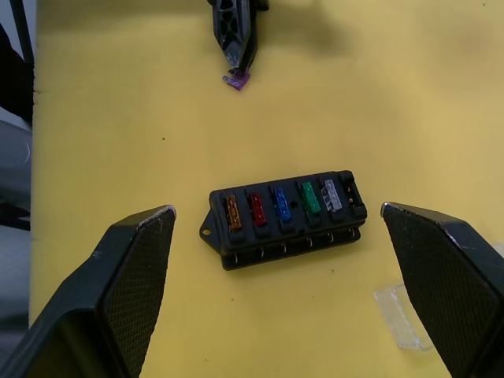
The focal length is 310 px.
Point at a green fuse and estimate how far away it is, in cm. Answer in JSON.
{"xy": [310, 202], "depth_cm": 17.7}
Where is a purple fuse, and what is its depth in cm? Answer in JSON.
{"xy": [237, 79], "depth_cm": 24.4}
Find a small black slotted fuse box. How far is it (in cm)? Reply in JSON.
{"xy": [263, 222], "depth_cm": 16.8}
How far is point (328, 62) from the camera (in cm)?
27.0
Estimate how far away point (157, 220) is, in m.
0.087
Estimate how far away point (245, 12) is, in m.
0.238
